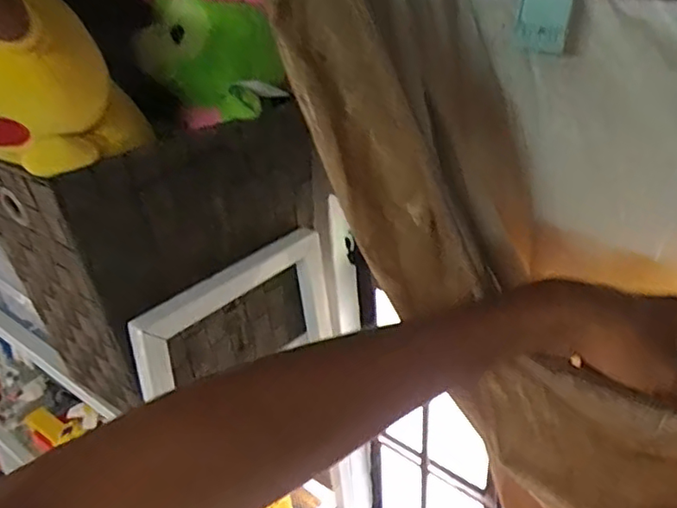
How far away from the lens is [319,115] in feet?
1.188

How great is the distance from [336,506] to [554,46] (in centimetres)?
68.9

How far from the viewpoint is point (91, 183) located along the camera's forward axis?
450mm

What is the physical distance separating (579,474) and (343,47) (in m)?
0.296

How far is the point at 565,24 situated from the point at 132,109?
0.329 meters

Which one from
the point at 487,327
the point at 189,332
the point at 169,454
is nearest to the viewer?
the point at 169,454

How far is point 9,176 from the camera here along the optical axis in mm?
465

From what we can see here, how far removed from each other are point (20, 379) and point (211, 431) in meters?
0.880

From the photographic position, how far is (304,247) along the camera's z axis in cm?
62.1

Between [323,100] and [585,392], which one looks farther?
[323,100]

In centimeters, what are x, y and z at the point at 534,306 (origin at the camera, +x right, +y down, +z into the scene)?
(10.3, 2.7, 30.1)

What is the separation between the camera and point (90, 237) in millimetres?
475

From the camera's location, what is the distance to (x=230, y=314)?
22.67 inches

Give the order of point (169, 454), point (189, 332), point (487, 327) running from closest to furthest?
point (169, 454) → point (487, 327) → point (189, 332)

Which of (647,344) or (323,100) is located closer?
(647,344)

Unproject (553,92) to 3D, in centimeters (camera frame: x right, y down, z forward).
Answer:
(16.4, -12.3, 44.9)

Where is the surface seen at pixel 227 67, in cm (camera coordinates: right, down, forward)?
(-9.3, -15.8, 53.4)

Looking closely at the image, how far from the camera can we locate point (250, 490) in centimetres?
25.4

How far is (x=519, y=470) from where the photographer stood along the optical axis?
1.140 ft

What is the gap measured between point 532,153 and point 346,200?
190 mm

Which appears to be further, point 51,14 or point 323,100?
point 51,14

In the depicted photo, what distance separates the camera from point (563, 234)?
0.481 metres

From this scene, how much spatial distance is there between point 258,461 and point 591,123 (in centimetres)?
36.0
